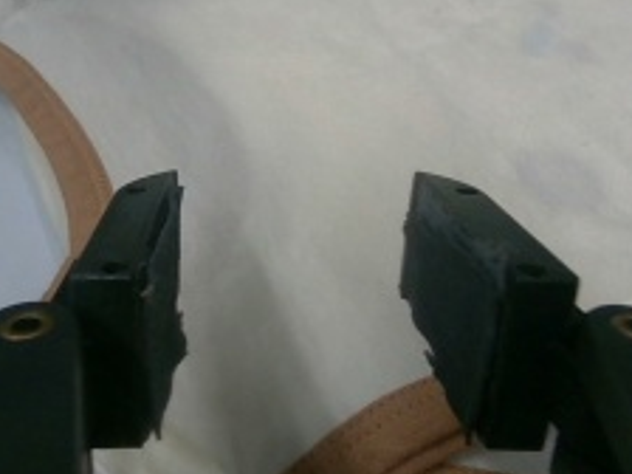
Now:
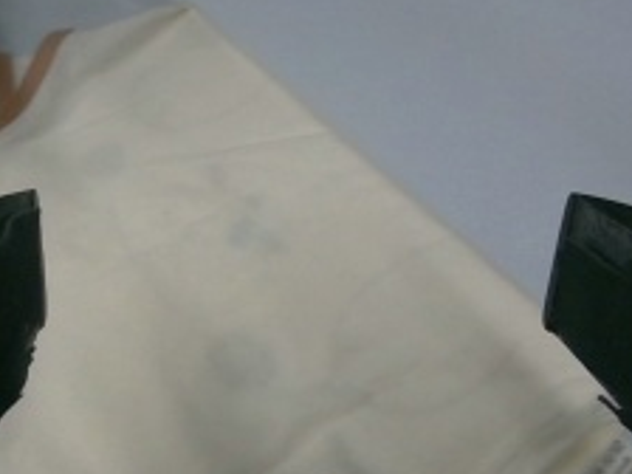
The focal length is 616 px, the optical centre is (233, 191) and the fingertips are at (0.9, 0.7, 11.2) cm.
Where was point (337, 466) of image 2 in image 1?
out of view
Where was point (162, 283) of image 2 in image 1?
[444, 86]
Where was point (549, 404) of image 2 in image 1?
out of view
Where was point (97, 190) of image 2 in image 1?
out of view
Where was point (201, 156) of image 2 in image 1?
out of view
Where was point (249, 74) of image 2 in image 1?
out of view
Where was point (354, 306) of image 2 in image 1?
out of view
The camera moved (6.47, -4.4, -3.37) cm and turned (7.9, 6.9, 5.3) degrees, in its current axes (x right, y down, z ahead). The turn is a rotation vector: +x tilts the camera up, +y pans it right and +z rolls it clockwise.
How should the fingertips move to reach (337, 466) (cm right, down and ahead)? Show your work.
Same point in image 1: out of view, so can't triangulate
Depth: about 18.1 cm
Right of the camera = (x - centre x) * depth / focal length = (337 - 233) * 18.1 / 616 = 3.1 cm
Down from the camera = (y - centre y) * depth / focal length = (466 - 191) * 18.1 / 616 = 8.1 cm
Offset = (right, down, depth) - fingertips = (3.1, 8.1, 18.1) - (0.9, 0.7, 11.2) = (2.2, 7.4, 6.9) cm
Between the fingers? no
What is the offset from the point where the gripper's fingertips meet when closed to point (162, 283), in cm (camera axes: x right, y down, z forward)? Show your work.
Same point in image 1: (444, 86)
Lens distortion: small
Without the rotation = (444, 86) rotated by (-7.9, -6.9, -5.3) degrees = (355, 159)
Parallax in x = 355 - 162 = 193 px
Pixels from centre = 355 - 233 = 122 px
Depth = (focal length * move right - pixels from centre * move ahead) / parallax = (616 * 6.47 - 122 * (-3.37)) / 193 = (3985.52 - (-411.14)) / 193 = 4396.66 / 193 = 22.8 cm
Right of the camera = (x - centre x) * depth / focal length = (162 - 233) * 22.8 / 616 = -2.6 cm
Down from the camera = (y - centre y) * depth / focal length = (283 - 191) * 22.8 / 616 = 3.4 cm
Offset = (right, down, depth) - fingertips = (-2.6, 3.4, 22.8) - (0.9, 0.7, 11.2) = (-3.5, 2.7, 11.6) cm
Between the fingers? no
